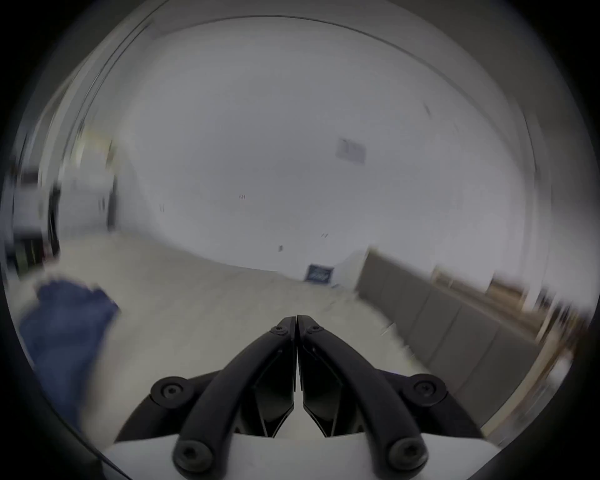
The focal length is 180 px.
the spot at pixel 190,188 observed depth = 104.8 cm
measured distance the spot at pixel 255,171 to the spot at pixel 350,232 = 78.6 cm
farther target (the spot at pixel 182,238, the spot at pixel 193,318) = the spot at pixel 182,238
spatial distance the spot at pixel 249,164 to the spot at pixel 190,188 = 44.8 cm
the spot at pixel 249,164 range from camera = 108.2 cm
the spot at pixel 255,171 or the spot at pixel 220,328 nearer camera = the spot at pixel 220,328
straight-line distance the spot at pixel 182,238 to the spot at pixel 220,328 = 88.5 cm
